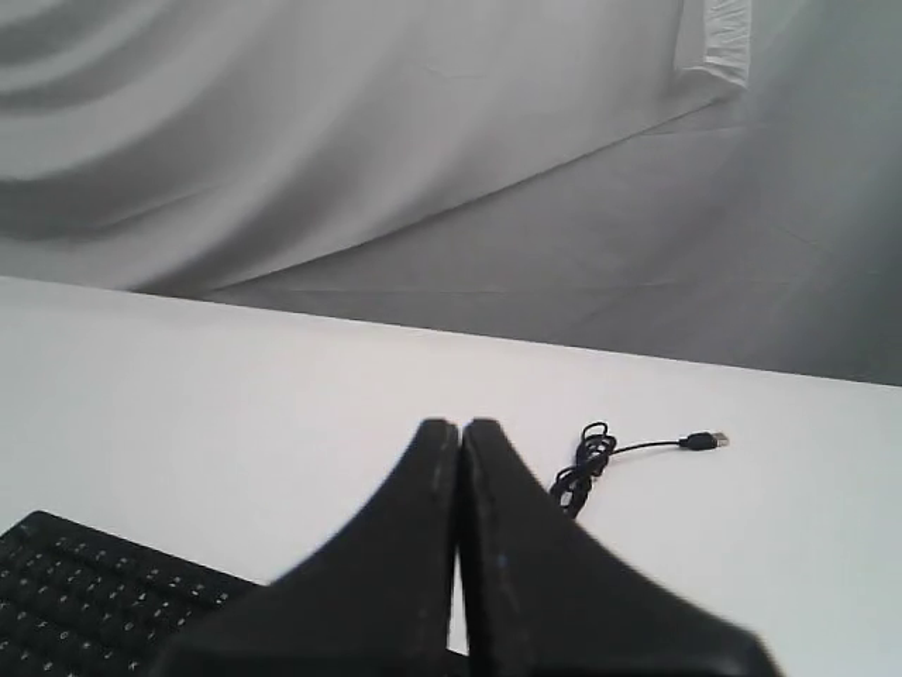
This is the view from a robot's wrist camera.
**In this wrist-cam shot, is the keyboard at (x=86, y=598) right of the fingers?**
No

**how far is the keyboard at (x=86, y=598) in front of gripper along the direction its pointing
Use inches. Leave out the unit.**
9.5

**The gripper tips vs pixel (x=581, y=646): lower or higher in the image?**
Higher

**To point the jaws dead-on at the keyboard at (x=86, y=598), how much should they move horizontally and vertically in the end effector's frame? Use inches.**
left by 8.7 and down by 9.4

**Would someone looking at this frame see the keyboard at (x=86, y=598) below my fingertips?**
Yes

